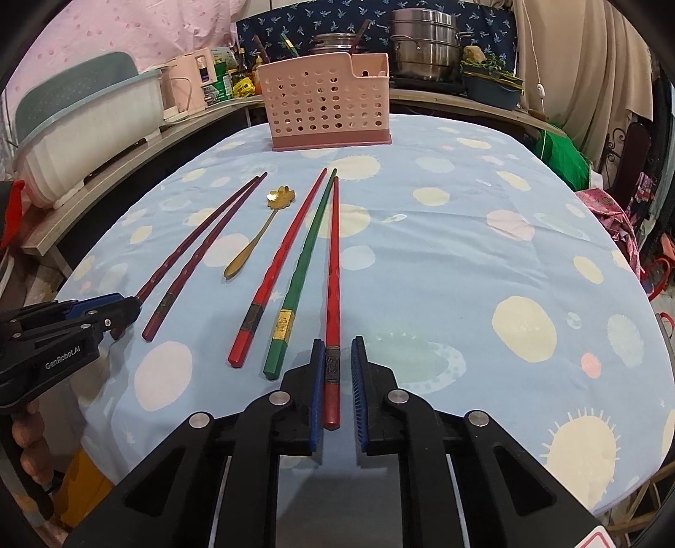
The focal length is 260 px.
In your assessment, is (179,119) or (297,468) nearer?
(297,468)

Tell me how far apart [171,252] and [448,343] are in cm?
23.6

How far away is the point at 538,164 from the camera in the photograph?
30.7 centimetres

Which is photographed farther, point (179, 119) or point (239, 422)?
point (179, 119)

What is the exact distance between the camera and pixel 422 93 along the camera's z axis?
0.681 meters

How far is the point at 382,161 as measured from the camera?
287mm

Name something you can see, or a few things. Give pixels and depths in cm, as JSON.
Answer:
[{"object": "green chopstick", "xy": [302, 270], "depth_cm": 17.0}, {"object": "bright red chopstick", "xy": [333, 270], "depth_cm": 16.7}]

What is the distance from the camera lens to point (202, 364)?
0.128 meters

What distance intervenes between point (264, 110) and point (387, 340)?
102.1 cm

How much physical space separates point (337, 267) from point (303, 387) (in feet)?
0.319

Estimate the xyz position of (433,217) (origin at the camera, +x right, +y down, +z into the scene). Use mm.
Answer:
(78, -54, 202)

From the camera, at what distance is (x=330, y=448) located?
9.6cm

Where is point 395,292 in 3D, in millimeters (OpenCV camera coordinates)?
(33, 5, 153)

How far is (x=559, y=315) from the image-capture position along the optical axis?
125 mm

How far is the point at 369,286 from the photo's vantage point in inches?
6.22

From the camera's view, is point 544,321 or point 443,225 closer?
point 544,321

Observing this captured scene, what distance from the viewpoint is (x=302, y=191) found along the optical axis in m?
0.252

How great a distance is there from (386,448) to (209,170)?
1.391ft
